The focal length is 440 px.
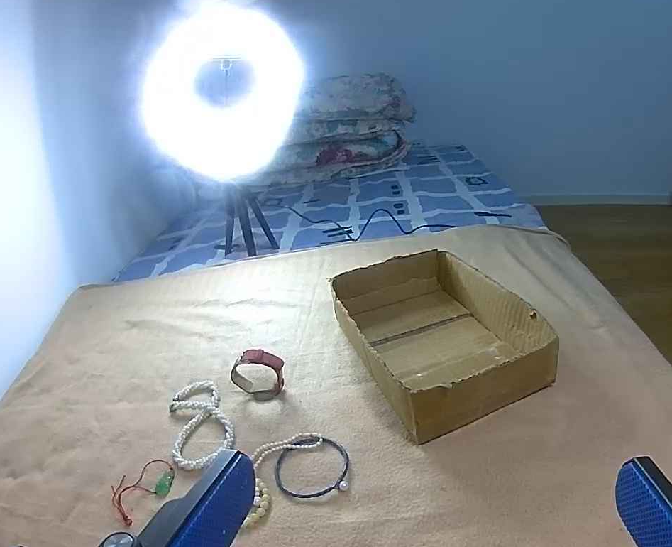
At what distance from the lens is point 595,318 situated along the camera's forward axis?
49.8 cm

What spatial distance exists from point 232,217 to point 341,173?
571 mm

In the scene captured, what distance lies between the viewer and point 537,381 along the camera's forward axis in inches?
15.40

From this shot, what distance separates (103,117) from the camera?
96.6cm

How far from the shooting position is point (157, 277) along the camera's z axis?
86.3cm

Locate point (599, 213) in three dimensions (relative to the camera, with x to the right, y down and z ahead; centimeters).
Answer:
(117.8, -30.7, 172.8)

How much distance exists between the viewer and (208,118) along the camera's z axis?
794 mm

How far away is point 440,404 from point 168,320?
49.5cm

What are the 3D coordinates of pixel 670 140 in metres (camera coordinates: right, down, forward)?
(1.600, -0.737, 1.639)

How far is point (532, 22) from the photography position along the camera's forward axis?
1.517 metres

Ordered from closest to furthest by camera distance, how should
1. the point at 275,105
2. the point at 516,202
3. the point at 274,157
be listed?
the point at 275,105 → the point at 516,202 → the point at 274,157

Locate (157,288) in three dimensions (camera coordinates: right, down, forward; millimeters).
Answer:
(-355, 21, 813)

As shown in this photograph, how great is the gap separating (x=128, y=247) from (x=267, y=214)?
0.394 m

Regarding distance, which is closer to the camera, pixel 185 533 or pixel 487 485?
pixel 185 533

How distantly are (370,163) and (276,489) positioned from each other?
1.166m

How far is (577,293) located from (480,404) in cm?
29.5

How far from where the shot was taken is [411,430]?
37.8 cm

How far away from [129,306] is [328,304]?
0.403 m

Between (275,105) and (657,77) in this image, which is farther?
(657,77)

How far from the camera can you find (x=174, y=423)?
0.465 m

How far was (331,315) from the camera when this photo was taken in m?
0.616

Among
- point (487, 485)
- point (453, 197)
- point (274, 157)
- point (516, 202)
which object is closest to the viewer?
point (487, 485)

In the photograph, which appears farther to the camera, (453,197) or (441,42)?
(441,42)
